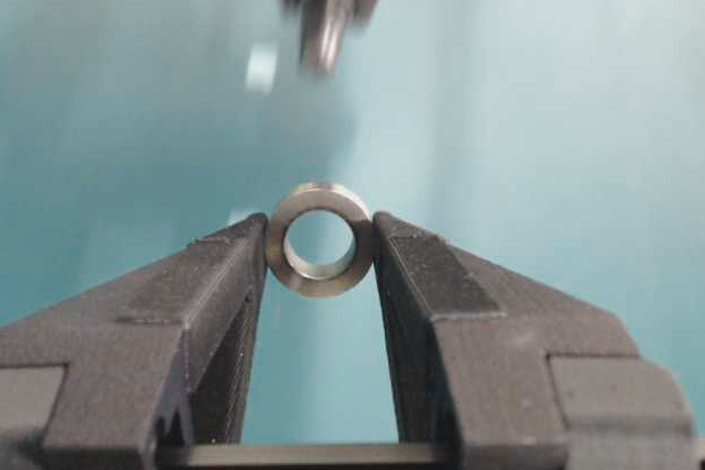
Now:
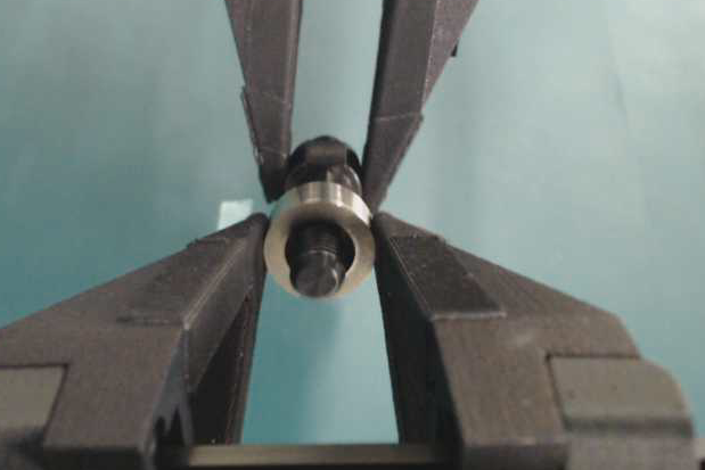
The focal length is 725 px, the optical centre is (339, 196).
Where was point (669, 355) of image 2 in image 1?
[625, 218]
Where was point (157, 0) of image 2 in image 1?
out of view
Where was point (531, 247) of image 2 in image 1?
[510, 129]
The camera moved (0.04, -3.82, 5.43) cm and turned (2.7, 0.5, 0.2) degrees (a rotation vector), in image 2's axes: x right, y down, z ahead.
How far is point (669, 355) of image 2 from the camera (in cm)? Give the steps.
Same point in image 1: (625, 218)
Lens distortion: small
Corrected for the turn = (625, 218) rotated by (-2.7, -0.5, -0.2) degrees = (619, 251)
Disparity in y = 251 - 355 = -104 px
Pixels from centre = 251 - 196 = 55 px
Depth = (focal length × move down - pixels from centre × move ahead) / disparity = (725 × (-3.82) - 55 × 5.43) / (-104) = (-2769.5 - 298.65) / (-104) = -3068.15 / (-104) = 29.5 cm
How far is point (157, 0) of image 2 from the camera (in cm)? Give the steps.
Same point in image 1: out of view, so can't triangulate
Depth by eye ≈ 34.6 cm
